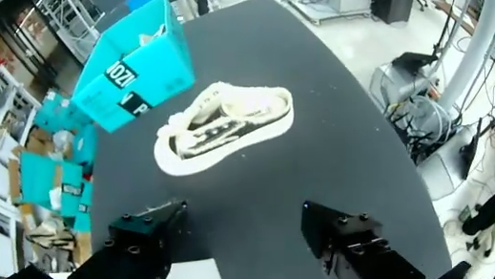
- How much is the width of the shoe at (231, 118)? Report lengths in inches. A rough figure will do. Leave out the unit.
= 4
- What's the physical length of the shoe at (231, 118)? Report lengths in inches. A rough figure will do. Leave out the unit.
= 10
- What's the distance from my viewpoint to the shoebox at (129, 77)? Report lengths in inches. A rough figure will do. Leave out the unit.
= 15
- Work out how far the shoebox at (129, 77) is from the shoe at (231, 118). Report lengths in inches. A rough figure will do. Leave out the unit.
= 11
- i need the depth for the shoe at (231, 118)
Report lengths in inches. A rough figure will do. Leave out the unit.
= 11
